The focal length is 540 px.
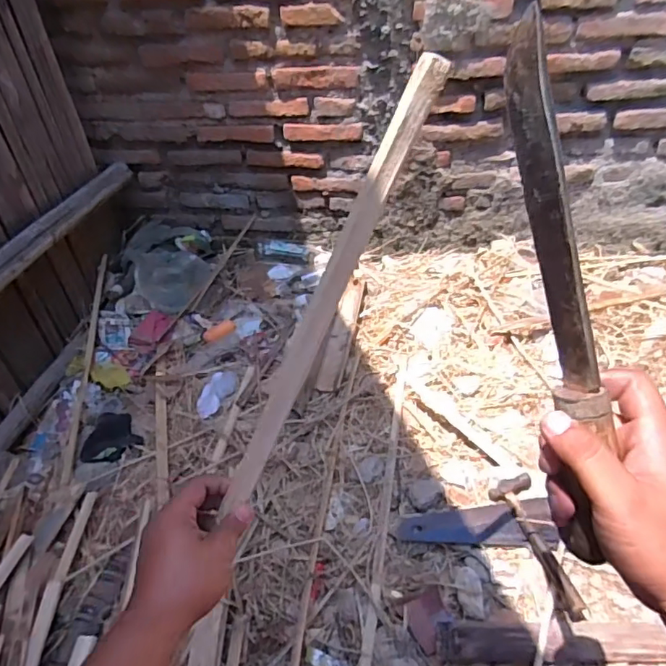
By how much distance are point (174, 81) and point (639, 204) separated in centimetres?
123.4

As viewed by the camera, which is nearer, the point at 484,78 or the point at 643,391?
the point at 643,391

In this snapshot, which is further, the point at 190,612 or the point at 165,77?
the point at 165,77

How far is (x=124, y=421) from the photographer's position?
1.134 meters

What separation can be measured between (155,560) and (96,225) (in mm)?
1158

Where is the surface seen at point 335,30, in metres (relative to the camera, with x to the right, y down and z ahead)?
(0.007, -0.682, 1.217)

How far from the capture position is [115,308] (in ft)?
4.493

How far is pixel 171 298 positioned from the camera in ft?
4.647

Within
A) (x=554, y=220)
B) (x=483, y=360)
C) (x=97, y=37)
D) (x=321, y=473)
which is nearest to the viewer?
(x=554, y=220)

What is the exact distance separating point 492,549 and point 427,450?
0.209m

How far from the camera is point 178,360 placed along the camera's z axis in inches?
49.46

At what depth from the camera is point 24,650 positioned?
0.759 meters

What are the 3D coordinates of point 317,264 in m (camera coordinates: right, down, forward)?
(-0.044, -0.191, 1.503)

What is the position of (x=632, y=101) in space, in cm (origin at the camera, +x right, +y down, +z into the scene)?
(70.8, -54.7, 126.1)

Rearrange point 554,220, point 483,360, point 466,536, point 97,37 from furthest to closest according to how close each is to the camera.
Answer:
point 97,37 → point 483,360 → point 466,536 → point 554,220

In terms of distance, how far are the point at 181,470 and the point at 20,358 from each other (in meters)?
0.449

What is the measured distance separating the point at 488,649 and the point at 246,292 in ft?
3.213

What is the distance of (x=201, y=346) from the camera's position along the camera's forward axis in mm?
1293

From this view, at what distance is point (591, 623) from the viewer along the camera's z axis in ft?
2.516

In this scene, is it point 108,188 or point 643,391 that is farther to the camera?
point 108,188

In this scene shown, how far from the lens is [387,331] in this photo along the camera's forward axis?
1.268 metres

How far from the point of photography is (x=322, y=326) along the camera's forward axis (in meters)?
0.445

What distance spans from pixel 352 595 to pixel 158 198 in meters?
1.189
